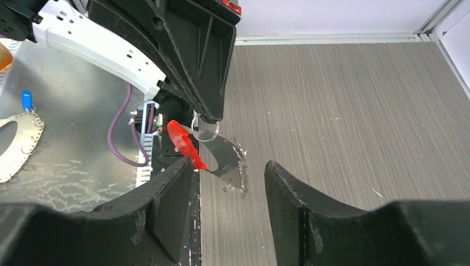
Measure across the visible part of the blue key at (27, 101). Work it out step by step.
Real span: about 4.7 cm
Edge pixels: (26, 89), (28, 110)
Span in the image = sqrt((28 - 26)^2 + (110 - 89)^2) = 21 px
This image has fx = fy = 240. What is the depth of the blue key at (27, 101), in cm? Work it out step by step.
Distance = focal length * real span / span in the image = 240 * 4.7 / 21 = 53.7 cm
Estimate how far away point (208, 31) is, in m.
0.184
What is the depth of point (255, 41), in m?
0.690
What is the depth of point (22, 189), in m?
0.471
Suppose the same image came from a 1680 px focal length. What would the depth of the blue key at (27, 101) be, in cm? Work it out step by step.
Distance = focal length * real span / span in the image = 1680 * 4.7 / 21 = 376.0 cm
